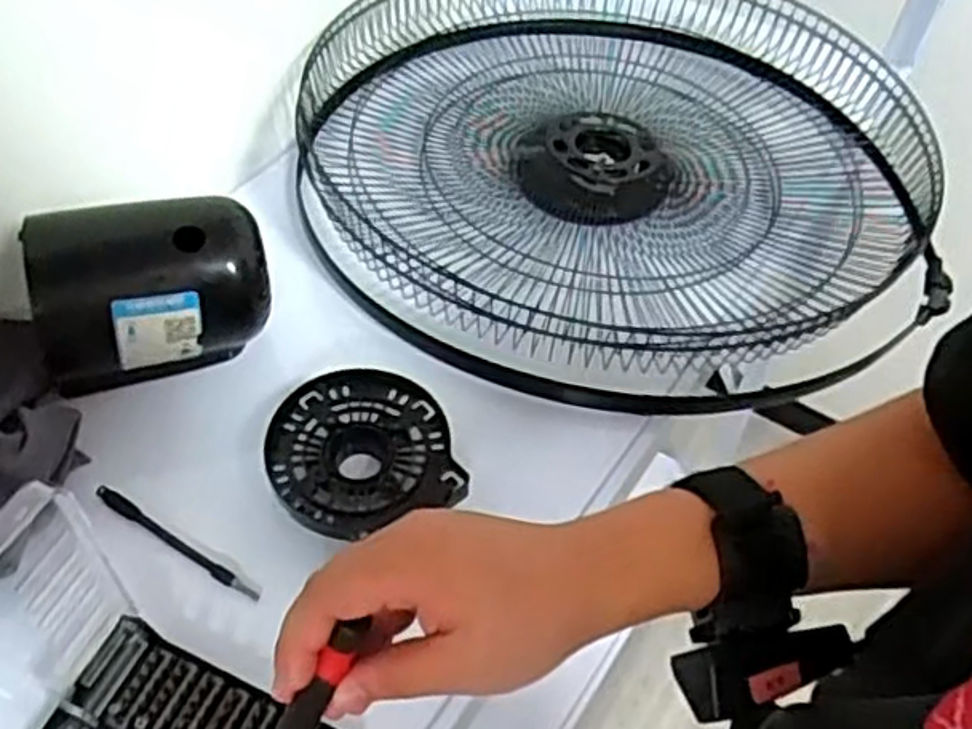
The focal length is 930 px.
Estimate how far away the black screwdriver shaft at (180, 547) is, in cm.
56.0
